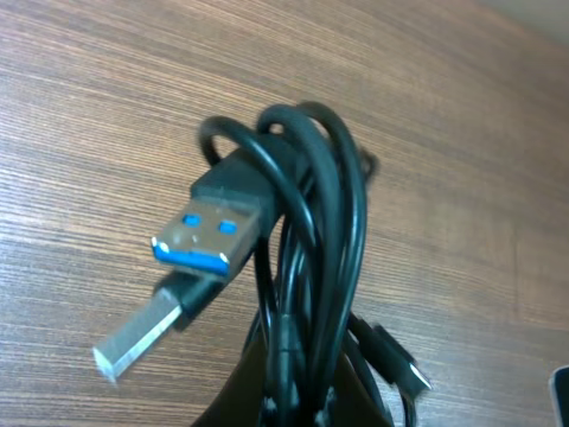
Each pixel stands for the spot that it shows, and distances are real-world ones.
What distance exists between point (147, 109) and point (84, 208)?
82 millimetres

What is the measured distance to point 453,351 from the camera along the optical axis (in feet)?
0.998

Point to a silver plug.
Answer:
(136, 338)

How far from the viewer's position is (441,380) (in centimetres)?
29.3

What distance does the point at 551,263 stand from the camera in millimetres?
375

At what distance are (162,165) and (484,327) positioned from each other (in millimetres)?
292

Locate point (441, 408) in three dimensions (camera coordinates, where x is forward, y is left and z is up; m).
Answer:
(0.286, -0.119, -0.148)

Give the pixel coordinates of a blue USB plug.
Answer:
[208,231]

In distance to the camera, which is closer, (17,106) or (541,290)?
(17,106)

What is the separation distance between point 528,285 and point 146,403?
0.340 metres

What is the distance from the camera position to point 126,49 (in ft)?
0.931

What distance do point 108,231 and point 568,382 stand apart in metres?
0.254

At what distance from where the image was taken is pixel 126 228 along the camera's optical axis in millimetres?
247

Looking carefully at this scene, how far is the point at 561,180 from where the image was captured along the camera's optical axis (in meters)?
0.419

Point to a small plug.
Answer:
(415, 378)

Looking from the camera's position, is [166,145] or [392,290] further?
[392,290]

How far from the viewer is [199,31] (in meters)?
0.310

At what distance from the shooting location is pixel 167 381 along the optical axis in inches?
9.02

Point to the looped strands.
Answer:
[320,214]

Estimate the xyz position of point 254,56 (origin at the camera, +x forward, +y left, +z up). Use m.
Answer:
(0.322, 0.025, 0.131)

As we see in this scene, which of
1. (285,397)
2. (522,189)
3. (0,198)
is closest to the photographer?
(285,397)
